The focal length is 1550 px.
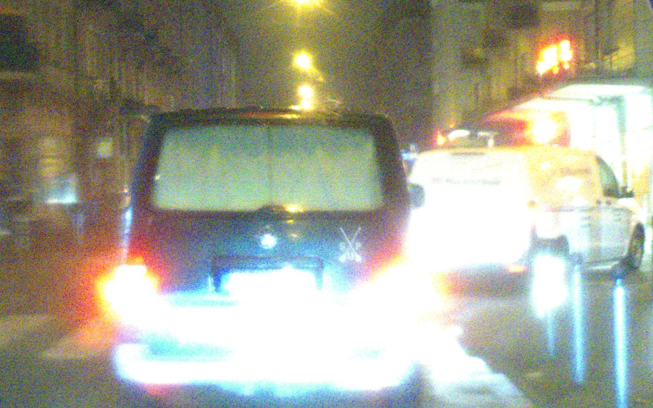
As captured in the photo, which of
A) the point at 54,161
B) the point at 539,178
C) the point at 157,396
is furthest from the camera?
the point at 54,161

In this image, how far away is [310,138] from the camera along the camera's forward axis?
883 centimetres

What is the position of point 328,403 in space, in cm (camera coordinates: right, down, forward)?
(1, 110, 863)

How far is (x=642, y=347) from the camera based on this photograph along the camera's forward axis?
8029 millimetres

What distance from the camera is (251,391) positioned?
8679 mm

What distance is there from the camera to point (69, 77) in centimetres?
5003

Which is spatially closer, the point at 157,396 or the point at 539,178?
the point at 157,396

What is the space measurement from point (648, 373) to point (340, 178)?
206 centimetres

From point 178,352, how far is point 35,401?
235 centimetres

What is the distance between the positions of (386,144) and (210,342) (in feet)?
4.93

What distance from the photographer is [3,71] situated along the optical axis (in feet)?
139

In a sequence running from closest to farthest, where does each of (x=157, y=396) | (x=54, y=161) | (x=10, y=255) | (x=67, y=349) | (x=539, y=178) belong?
(x=157, y=396), (x=67, y=349), (x=539, y=178), (x=10, y=255), (x=54, y=161)

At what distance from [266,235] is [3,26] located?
3518cm

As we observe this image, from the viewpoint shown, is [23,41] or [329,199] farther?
[23,41]

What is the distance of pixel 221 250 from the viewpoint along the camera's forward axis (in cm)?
870

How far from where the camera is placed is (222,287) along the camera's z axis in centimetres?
871

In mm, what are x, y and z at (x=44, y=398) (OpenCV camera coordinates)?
(-1904, 1308, 10476)

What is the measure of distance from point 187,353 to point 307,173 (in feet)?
4.01

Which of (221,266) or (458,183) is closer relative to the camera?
(221,266)

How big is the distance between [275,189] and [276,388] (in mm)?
1116

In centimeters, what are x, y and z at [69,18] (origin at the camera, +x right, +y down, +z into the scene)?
(-838, -600, 5040)

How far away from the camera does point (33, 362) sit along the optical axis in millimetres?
12780

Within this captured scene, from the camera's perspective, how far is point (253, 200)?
878 cm
